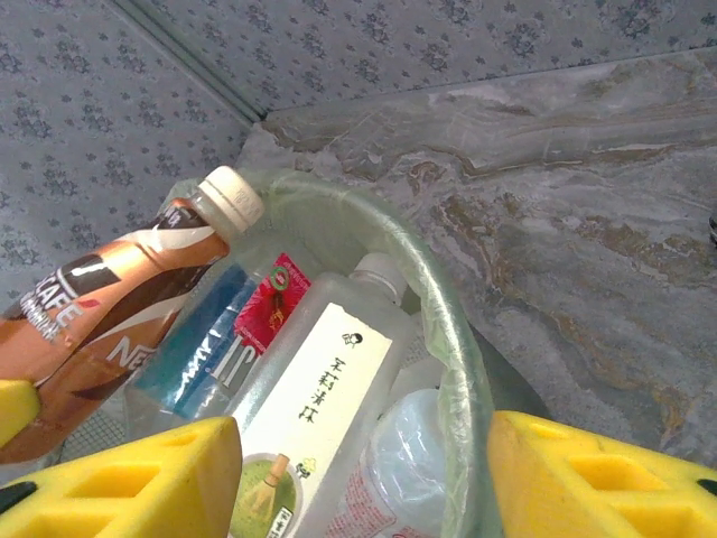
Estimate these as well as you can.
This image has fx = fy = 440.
Prompt: Which vertical line of a 3x3 composition grid lies closer to the orange bottle at (81,331): right or left?
A) right
B) left
Response: B

Prompt: Starting from the centre of the picture, which direction leads toward the orange bottle at (81,331), right or left?
A) right
B) left
Response: B

